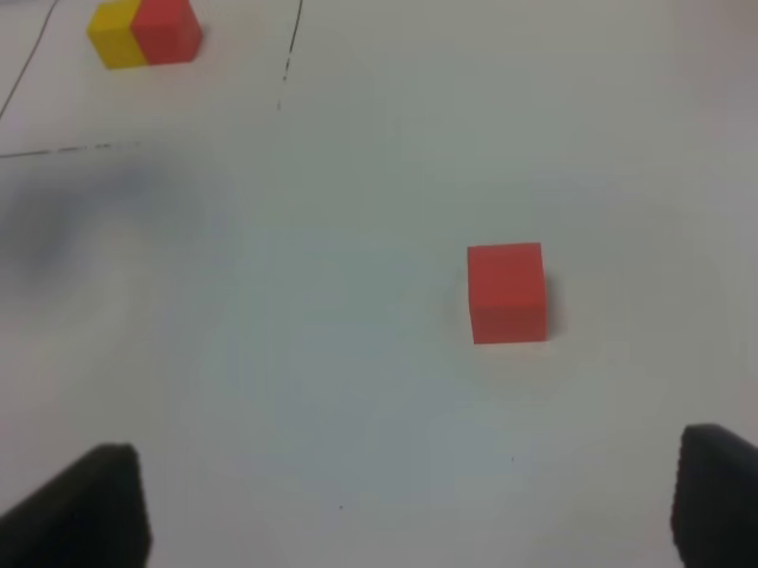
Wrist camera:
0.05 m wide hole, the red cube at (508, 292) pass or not yes
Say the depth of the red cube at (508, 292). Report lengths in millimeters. 338 mm
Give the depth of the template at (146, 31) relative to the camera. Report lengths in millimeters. 533 mm
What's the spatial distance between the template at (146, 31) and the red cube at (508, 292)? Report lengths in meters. 0.359 m
